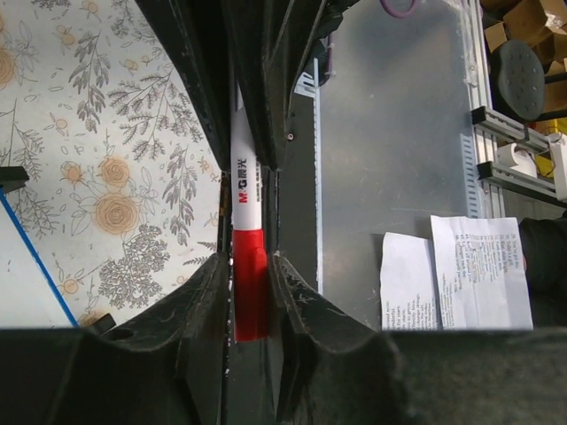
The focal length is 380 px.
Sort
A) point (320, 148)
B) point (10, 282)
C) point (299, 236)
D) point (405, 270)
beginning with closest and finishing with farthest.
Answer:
point (10, 282), point (299, 236), point (320, 148), point (405, 270)

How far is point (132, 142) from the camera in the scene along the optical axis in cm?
37.6

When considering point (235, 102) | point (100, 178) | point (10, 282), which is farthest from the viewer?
point (100, 178)

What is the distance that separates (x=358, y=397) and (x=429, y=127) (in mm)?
704

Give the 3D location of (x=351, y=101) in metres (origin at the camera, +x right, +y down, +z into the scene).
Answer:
(0.099, -0.164, 0.574)

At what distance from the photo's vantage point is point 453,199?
0.677 metres

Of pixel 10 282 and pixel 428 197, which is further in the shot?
pixel 428 197

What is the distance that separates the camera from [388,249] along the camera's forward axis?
1.811 feet

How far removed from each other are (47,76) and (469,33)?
81.5cm

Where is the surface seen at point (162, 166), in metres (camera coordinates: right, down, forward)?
(-0.127, -0.049, 0.390)

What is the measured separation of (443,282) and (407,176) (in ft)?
0.564

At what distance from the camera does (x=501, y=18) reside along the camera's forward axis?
274.6 centimetres

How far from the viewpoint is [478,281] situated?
0.654 m

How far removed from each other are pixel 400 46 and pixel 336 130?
0.249 meters

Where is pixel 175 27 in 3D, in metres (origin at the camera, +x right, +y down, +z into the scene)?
(-0.030, -0.052, 0.104)

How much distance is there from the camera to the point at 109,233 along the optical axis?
0.348 m

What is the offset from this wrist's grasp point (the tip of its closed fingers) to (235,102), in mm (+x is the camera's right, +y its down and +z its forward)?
(-1, -56, -27)

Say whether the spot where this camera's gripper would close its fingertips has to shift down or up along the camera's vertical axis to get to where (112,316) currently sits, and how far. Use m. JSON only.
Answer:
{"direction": "down", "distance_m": 0.075}

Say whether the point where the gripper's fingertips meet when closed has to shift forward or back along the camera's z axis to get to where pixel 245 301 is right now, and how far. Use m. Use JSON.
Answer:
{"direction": "back", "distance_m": 0.019}

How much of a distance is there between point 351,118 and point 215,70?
1.566ft

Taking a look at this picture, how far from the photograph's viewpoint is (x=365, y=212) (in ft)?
1.791

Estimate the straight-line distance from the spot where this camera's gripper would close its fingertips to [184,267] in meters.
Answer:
0.254

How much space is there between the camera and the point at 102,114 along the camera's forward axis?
36.4 centimetres

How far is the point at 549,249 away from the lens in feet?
3.009

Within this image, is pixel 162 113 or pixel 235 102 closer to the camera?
pixel 235 102

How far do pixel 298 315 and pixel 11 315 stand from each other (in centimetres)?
24.9
